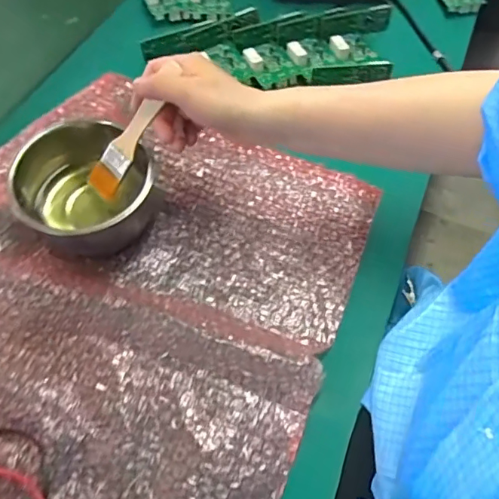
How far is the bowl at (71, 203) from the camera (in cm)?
45.9
